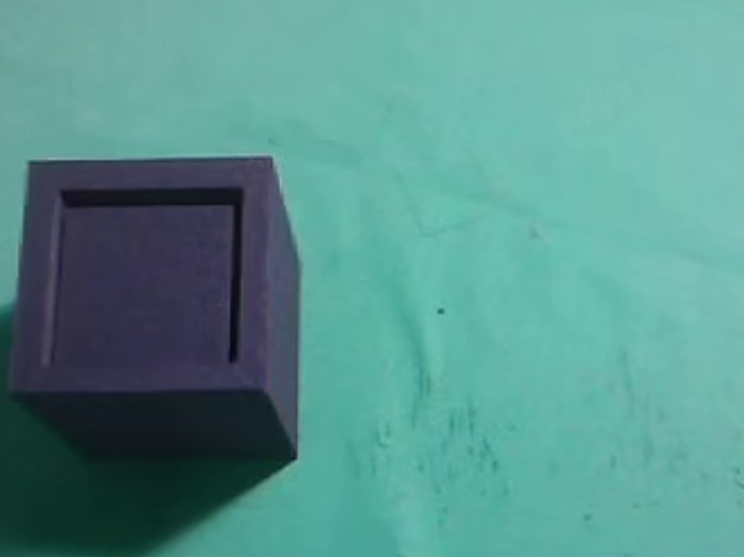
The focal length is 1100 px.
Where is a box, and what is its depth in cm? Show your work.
Position in the image: (158, 425)
Edge pixels: (151, 459), (160, 159)
Size in the image = √((160 − 151)² + (459 − 159)²) = 300 px
Actual size ≈ 10.9 cm
Depth = focal length × actual size ÷ size in the image = 1100 × 10.9 ÷ 300 = 40.0 cm
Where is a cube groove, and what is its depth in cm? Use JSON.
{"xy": [149, 280], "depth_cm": 35.6}
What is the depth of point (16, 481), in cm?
41.9
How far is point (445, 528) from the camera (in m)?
0.41
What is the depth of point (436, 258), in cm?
43.8
